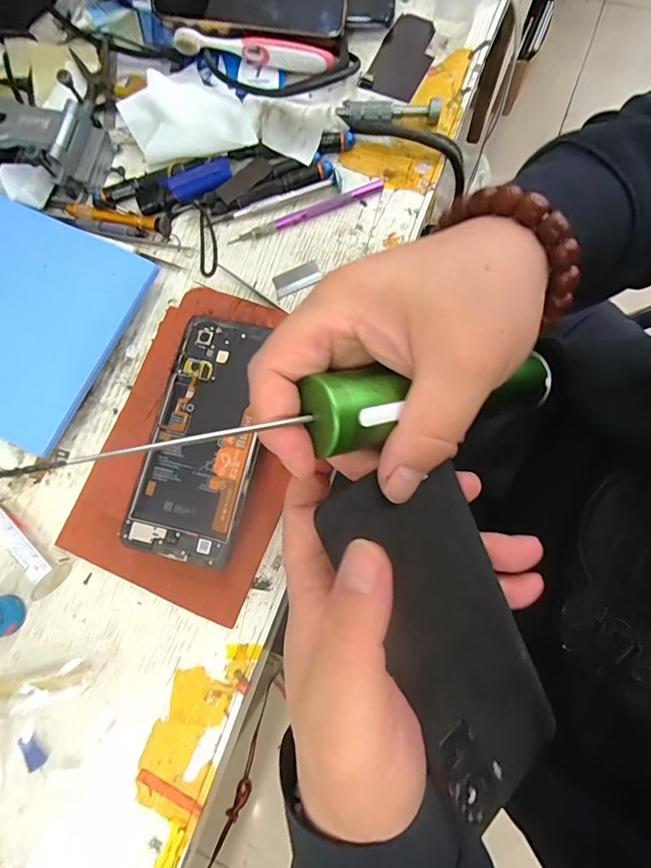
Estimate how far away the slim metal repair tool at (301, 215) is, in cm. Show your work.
Opposite edges: (231, 243), (383, 183)
Actual size parallel to the image plane ≈ 13.4 cm
Apparent size = √((383 - 231)² + (243 - 183)²) = 163 px
Focal length ≈ 440 px
Distance = focal length · actual size / apparent size = 440 · 13.4 / 163 = 36.2 cm
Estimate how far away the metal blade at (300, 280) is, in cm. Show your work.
Opposite edges: (274, 290), (319, 269)
Actual size parallel to the image plane ≈ 4.0 cm
Apparent size = √((319 - 274)² + (290 - 269)²) = 50 px
Distance = focal length · actual size / apparent size = 440 · 4.0 / 50 = 35.2 cm
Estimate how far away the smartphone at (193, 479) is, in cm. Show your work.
Opposite edges: (238, 321), (171, 559)
Actual size parallel to the image plane ≈ 16.6 cm
Apparent size = √((238 - 171)² + (559 - 321)²) = 247 px
Distance = focal length · actual size / apparent size = 440 · 16.6 / 247 = 29.6 cm
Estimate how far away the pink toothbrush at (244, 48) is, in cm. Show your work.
Opposite edges: (173, 37), (334, 64)
Actual size parallel to the image plane ≈ 14.1 cm
Apparent size = √((334 - 173)² + (64 - 37)²) = 163 px
Distance = focal length · actual size / apparent size = 440 · 14.1 / 163 = 38.1 cm
